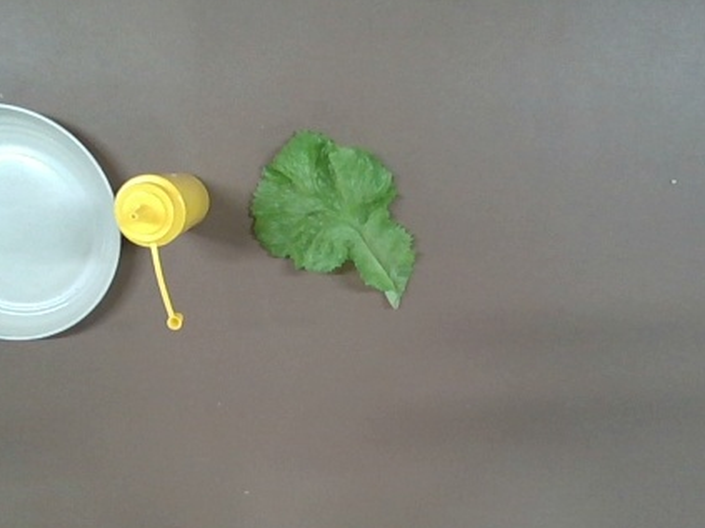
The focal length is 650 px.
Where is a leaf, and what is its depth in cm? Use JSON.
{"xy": [325, 195], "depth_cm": 55.1}
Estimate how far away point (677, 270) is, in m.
0.583
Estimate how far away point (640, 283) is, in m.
0.586
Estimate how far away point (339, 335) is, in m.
0.596
